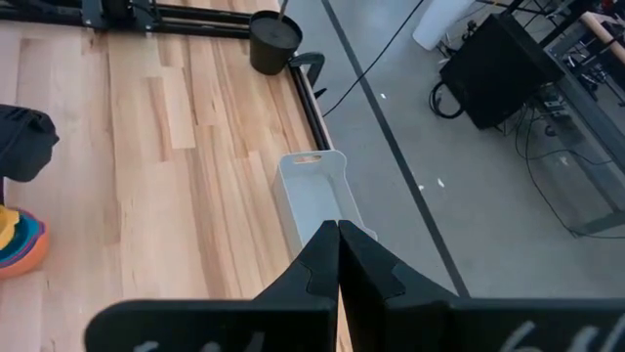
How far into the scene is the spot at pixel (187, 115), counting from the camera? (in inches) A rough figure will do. 25 inches
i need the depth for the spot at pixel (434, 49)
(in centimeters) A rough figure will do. 282 centimeters
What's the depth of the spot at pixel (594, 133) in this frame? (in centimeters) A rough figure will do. 204 centimeters
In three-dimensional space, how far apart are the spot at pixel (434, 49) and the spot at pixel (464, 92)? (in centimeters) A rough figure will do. 62 centimeters
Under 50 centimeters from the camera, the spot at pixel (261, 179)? nope
